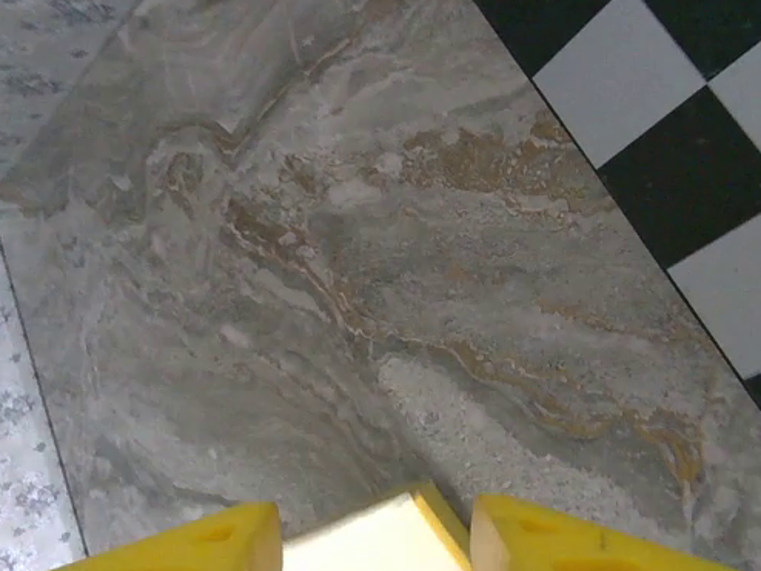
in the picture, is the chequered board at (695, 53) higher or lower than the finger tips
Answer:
Higher
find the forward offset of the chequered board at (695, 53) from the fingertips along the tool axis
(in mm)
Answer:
118 mm
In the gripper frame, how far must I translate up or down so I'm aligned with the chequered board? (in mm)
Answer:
Up by 63 mm
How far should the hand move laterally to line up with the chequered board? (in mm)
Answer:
Right by 94 mm
